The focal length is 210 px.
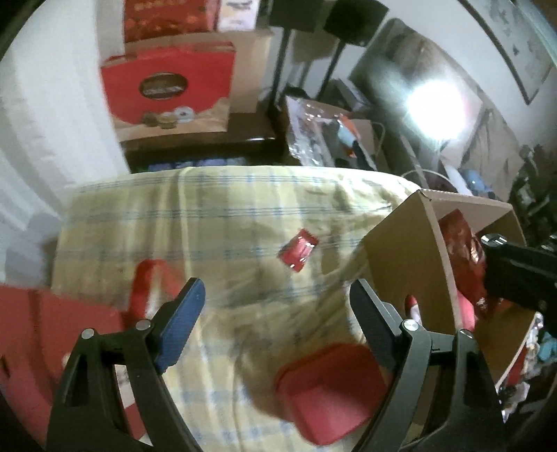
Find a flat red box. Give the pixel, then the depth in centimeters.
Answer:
[331,382], 11.8 centimeters

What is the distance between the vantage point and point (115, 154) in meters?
0.35

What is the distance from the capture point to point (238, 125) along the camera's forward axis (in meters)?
0.54

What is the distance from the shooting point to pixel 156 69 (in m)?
0.30

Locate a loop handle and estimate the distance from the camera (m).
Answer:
[146,288], 0.168 m

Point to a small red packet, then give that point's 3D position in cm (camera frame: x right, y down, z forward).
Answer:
(298, 249), at (2.4, 2.5, 22.2)

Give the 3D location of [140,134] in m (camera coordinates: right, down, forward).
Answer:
(-0.348, -0.235, 0.439)

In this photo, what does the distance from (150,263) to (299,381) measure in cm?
16.3

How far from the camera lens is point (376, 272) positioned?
221mm

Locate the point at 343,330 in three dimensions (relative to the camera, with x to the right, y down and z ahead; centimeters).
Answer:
(6.9, 10.6, 19.3)

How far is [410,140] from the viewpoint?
507 mm

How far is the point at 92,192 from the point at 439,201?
0.39 meters

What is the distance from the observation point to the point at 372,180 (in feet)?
0.99

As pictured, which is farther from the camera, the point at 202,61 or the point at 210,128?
the point at 210,128

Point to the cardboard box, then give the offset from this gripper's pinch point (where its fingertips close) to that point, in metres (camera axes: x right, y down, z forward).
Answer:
[400,261], offset (0.122, 0.000, 0.052)

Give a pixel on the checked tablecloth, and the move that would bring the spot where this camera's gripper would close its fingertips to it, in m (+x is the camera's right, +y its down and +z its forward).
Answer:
(226, 226), offset (-0.050, -0.034, 0.088)

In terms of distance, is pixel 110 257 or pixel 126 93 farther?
pixel 126 93

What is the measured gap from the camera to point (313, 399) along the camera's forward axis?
0.11m

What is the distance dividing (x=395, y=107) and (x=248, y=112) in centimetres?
50.2

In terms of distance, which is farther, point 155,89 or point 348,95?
point 348,95

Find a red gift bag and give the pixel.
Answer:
[52, 330]

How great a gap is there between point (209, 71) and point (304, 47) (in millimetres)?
563

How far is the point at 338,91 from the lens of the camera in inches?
31.07
